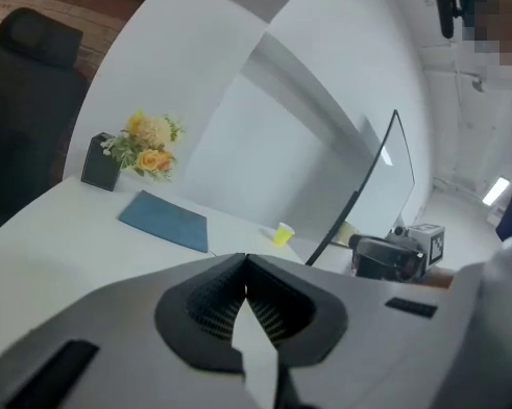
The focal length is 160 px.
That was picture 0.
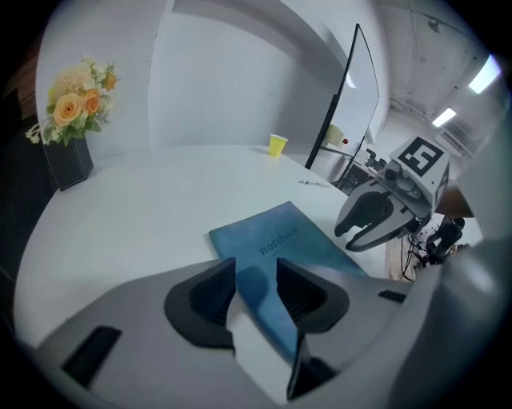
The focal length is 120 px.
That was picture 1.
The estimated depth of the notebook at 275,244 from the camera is 15.2 centimetres.
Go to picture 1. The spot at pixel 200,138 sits 54.0 centimetres from the camera.
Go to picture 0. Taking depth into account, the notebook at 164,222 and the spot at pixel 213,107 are 38.0 centimetres apart.
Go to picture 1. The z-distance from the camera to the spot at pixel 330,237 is 19.3 centimetres.
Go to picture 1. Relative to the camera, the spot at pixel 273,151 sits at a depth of 46.0 centimetres.
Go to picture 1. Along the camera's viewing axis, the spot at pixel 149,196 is 16.5 centimetres out.
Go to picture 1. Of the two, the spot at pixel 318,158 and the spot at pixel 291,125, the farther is the spot at pixel 318,158.
